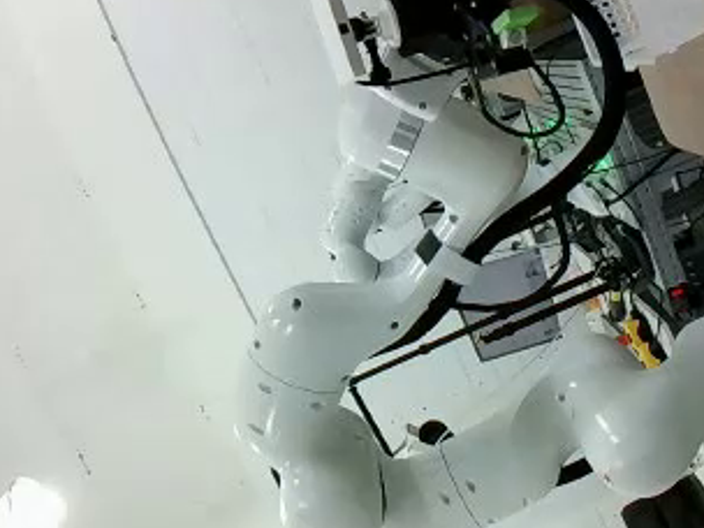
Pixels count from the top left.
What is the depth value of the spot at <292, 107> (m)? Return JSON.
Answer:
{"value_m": 4.45}
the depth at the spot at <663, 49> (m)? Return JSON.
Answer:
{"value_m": 0.69}
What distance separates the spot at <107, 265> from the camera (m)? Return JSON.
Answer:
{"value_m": 4.60}
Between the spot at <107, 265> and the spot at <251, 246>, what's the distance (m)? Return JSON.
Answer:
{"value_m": 0.82}
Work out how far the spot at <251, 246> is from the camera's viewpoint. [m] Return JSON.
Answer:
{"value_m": 4.62}
